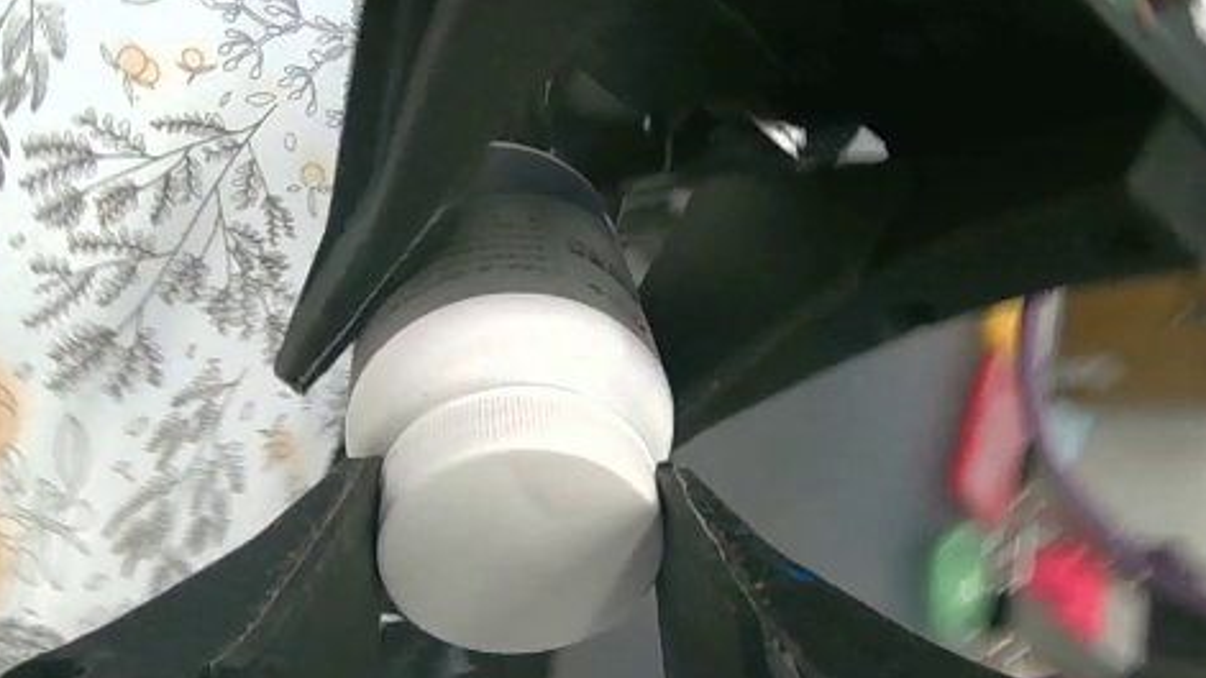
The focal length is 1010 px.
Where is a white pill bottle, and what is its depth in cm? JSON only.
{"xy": [513, 405], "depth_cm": 12.9}
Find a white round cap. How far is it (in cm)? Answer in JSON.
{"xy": [518, 489], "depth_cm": 12.8}
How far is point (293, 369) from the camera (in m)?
0.172
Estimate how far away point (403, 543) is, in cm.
13.0
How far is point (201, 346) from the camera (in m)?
0.323
